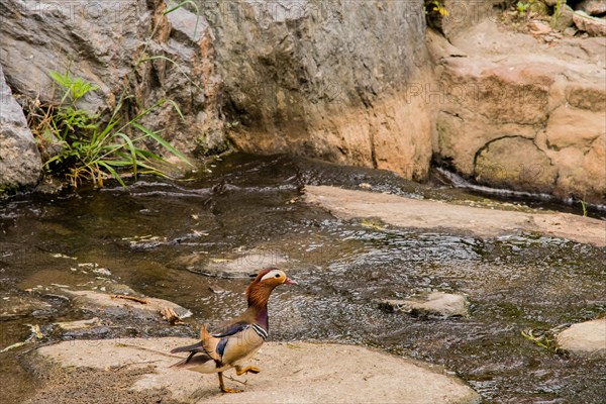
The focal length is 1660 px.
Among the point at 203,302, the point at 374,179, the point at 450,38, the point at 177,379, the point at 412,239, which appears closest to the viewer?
the point at 177,379

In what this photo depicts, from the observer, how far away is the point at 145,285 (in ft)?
32.6

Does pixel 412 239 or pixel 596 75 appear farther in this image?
pixel 596 75

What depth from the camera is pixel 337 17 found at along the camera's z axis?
614 inches

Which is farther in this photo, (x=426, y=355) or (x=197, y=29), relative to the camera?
(x=197, y=29)

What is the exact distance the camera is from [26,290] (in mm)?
9320

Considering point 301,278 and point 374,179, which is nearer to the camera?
point 301,278

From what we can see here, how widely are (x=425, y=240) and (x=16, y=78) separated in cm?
356

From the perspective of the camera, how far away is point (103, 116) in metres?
13.4

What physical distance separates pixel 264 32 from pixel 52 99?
2744 mm

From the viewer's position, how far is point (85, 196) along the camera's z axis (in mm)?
12594

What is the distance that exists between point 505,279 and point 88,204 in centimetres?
350

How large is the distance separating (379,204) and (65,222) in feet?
8.37

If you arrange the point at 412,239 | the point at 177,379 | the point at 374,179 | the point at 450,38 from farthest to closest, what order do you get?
the point at 450,38
the point at 374,179
the point at 412,239
the point at 177,379

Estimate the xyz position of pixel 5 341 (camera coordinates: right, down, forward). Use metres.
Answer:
(-1.46, 0.69, 8.19)

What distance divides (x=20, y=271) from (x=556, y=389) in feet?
11.9

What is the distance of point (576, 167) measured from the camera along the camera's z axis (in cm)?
1631

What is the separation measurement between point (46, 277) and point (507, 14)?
10.0 m

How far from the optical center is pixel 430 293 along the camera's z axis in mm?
9734

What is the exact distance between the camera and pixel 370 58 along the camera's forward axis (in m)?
16.0

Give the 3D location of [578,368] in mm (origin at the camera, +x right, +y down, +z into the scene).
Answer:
(1341, 810, 8102)

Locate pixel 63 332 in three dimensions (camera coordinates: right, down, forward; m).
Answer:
(-1.21, 0.66, 8.41)

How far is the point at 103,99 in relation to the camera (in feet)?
43.7
